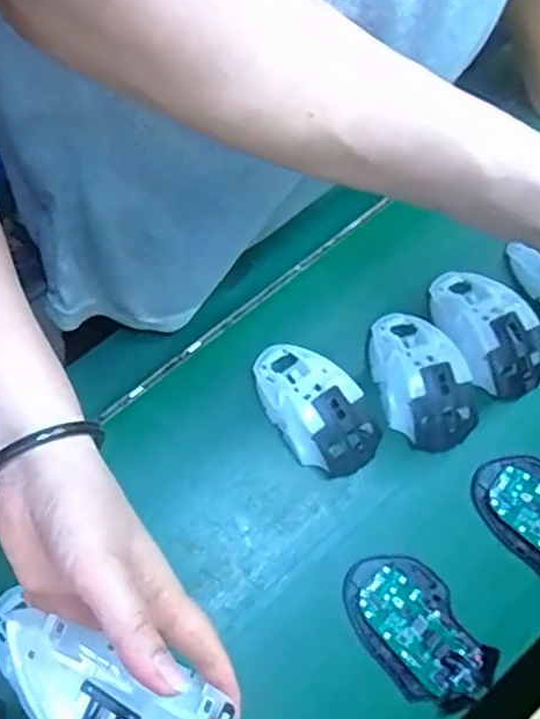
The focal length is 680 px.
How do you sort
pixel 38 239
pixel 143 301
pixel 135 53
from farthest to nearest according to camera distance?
1. pixel 143 301
2. pixel 38 239
3. pixel 135 53

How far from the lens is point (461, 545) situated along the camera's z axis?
552 mm

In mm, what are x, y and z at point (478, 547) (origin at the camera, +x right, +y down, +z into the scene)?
(151, 145, 555)

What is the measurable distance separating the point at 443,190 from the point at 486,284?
295mm

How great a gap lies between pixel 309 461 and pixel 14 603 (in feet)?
0.810

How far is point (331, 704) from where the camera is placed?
1.642ft

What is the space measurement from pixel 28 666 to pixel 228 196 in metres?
0.290

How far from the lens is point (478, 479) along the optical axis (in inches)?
22.51

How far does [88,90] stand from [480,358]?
38.5cm

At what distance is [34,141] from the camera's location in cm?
39.4

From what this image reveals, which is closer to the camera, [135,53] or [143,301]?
[135,53]

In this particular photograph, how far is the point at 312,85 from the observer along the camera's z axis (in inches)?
10.90

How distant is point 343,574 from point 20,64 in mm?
408

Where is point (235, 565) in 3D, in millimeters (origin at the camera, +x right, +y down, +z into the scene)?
(-30, 156, 511)

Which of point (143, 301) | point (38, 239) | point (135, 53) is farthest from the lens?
point (143, 301)

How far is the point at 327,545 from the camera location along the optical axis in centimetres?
53.1

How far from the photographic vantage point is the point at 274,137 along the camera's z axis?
0.292 metres

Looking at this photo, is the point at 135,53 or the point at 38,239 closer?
the point at 135,53

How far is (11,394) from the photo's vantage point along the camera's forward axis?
11.61 inches

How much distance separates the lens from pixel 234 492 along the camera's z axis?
1.754 ft

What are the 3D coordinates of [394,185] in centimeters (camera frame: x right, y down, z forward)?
(5.1, -7.7, 32.3)

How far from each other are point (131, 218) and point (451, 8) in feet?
0.689
